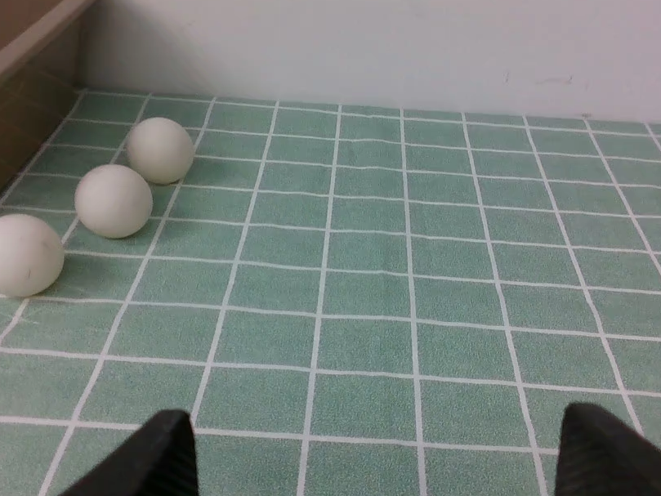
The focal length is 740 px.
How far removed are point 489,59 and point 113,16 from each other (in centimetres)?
27.6

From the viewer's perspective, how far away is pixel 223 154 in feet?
1.66

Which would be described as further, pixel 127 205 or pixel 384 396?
pixel 127 205

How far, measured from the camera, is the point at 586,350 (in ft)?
1.17

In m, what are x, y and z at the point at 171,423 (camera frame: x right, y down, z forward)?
(-0.023, 0.026, 0.108)

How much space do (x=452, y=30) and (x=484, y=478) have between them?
1.171 ft

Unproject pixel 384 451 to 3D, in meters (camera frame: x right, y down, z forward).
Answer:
(0.022, 0.083, 0.299)

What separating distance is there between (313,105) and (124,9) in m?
0.15

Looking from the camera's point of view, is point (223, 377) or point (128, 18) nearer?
point (223, 377)

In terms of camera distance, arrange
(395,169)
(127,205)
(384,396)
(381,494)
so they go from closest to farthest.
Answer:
(381,494), (384,396), (127,205), (395,169)

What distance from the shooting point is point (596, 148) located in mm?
542

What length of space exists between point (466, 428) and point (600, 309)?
0.12 m

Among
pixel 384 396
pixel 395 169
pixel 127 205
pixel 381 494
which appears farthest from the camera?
pixel 395 169

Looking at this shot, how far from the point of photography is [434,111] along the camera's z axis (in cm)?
58.1

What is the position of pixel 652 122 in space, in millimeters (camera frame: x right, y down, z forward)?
(254, -98, 581)

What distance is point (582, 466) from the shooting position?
0.10 meters

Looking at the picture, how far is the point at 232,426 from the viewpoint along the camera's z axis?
12.10 inches

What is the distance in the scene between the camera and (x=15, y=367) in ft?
1.08

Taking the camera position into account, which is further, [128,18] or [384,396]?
[128,18]

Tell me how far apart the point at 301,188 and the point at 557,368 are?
7.96 inches

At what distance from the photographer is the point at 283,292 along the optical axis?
1.254 ft

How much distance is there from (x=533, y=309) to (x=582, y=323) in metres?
0.03

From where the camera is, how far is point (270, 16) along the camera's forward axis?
543 mm
